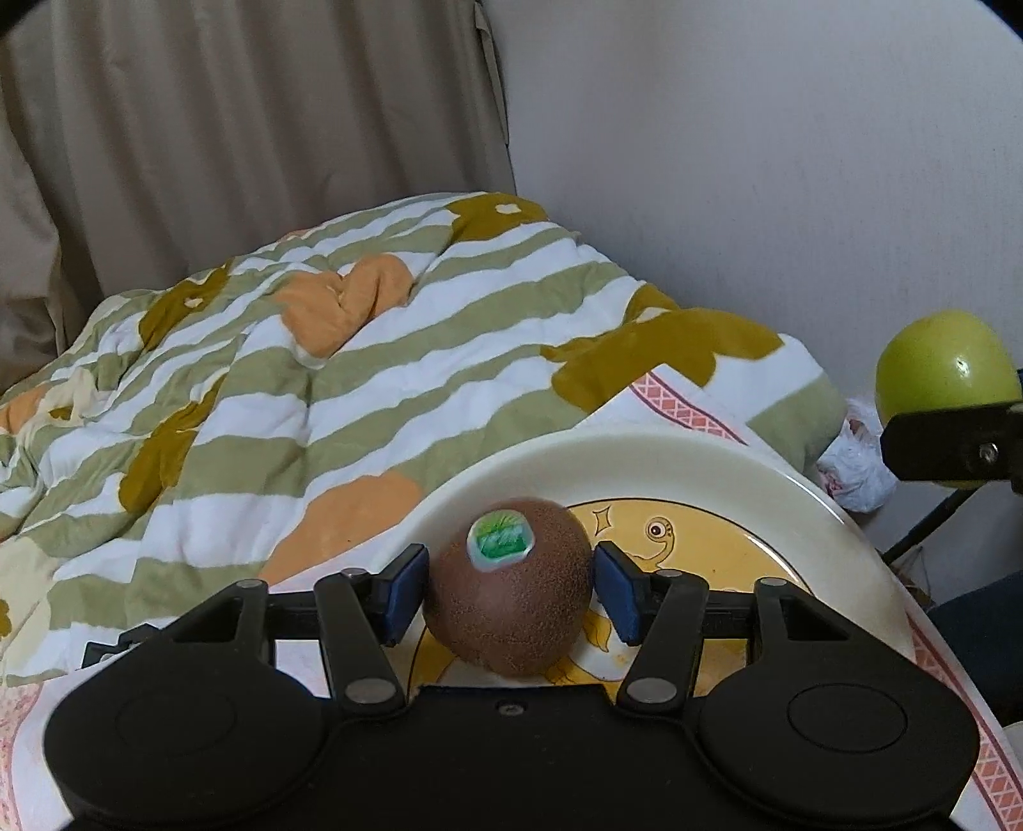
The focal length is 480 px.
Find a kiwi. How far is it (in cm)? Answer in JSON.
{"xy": [513, 619], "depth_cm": 13.4}
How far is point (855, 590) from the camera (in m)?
0.143
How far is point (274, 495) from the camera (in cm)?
44.0
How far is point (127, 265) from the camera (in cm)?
81.8
